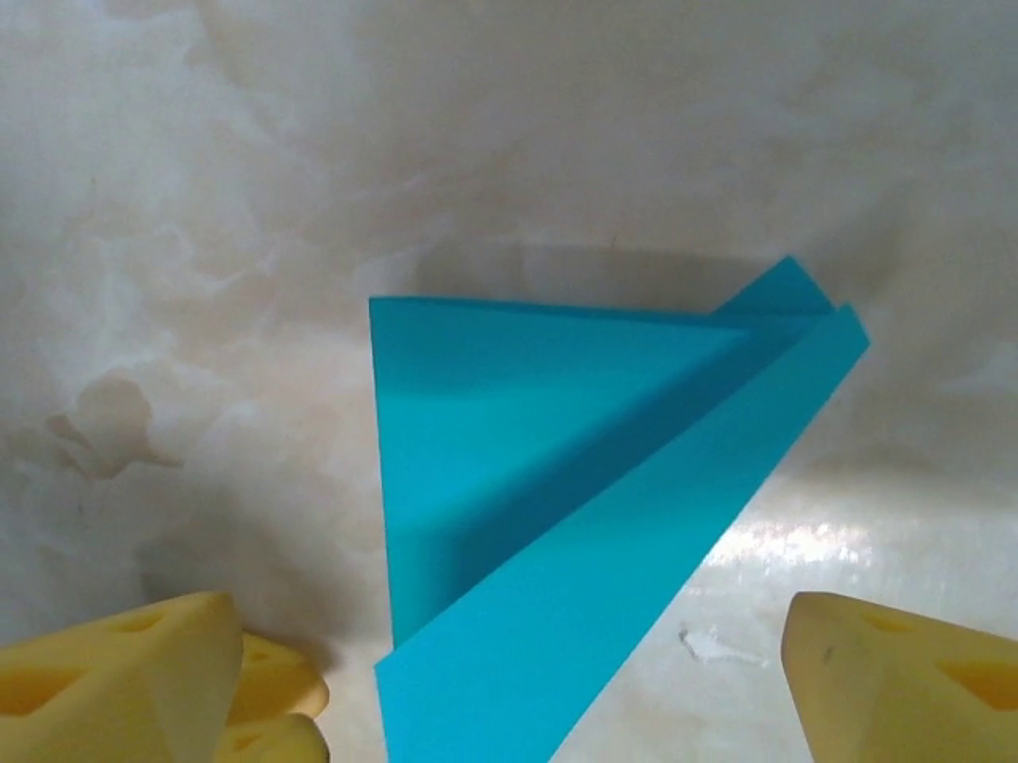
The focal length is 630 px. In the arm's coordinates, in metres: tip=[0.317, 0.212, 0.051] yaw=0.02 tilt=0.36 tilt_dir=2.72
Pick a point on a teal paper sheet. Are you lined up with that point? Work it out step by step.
Teal paper sheet: at (575, 452)
Spot straight below the gripper: (548, 555)
Error right in the picture: about 0.001 m
Error up in the picture: about 0.016 m
Picture right, in the arm's axes = (cos(yaw), sin(yaw)) = (cos(0.02), sin(0.02)) = (1.000, 0.020)
Picture up, in the arm's axes = (-sin(yaw), cos(yaw)) = (-0.020, 1.000)
Move = error right * picture right + error up * picture up = 0.001 * (1.000, 0.020) + 0.016 * (-0.020, 1.000) = (0.001, 0.016) m
New position = tip + move = (0.317, 0.212) + (0.001, 0.016) = (0.318, 0.228) m
Length of the move = sqrt(0.001^2 + 0.016^2) = 0.016 m
Lined up (within 0.02 m)? 0.016 < 0.02, so yes
